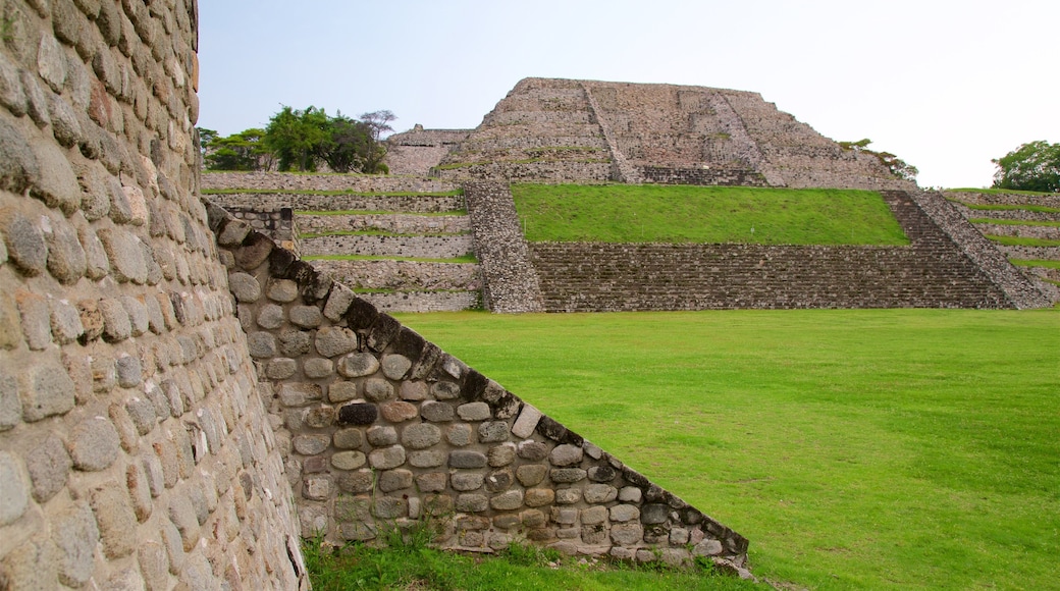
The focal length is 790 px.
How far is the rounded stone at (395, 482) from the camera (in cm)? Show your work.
Edge pixels: (378, 483), (412, 476)
Physical size ≈ 20.6 cm
Size in pixels = √((412 - 378)² + (483 - 476)²) = 35 px
Distance from the camera = focal length × physical size / size in pixels = 790 × 20.6 / 35 = 465.0 cm
